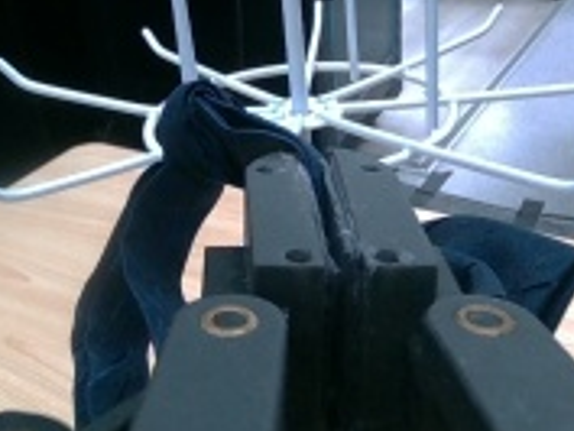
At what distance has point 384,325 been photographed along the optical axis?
3.19 inches

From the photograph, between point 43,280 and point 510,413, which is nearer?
point 510,413

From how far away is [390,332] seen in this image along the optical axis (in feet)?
0.267

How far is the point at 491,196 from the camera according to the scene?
1772 mm

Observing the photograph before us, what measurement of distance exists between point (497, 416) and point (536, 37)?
2809mm

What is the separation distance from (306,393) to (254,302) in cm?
1.7

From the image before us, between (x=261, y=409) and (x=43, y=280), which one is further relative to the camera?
(x=43, y=280)

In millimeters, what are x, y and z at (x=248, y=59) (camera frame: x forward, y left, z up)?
(1449, 82, 325)

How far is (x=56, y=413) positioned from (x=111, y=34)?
122.9cm

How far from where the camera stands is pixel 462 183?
1.837 metres

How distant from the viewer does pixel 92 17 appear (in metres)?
1.488

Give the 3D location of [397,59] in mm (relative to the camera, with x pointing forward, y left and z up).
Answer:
(2138, -333, 476)

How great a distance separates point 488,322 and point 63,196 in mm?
581

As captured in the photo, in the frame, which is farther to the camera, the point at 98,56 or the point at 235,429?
the point at 98,56

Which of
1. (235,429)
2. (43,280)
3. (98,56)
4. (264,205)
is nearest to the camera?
(235,429)

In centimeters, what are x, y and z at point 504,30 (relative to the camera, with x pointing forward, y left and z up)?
(274.3, -84.3, 72.3)

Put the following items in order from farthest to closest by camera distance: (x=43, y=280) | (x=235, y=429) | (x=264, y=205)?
(x=43, y=280), (x=264, y=205), (x=235, y=429)

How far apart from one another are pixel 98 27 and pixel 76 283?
3.668ft

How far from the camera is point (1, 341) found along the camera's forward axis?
0.454 m

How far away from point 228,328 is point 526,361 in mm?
28

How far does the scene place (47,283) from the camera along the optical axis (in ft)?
1.653

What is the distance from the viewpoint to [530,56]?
8.121 ft

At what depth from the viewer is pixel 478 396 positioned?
2.45 inches
